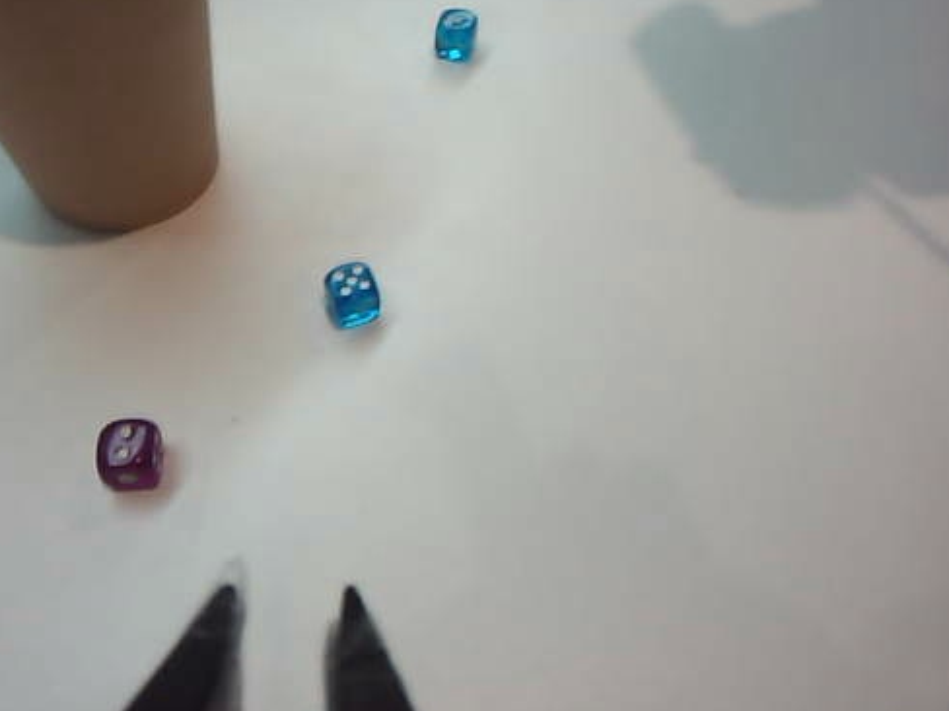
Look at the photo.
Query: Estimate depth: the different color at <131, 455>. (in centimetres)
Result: Roughly 18.9 centimetres
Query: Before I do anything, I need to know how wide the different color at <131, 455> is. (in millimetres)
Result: Roughly 14 millimetres
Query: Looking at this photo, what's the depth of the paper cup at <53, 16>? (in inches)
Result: Roughly 6.9 inches
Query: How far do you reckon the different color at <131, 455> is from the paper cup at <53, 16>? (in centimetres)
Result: Roughly 9.2 centimetres
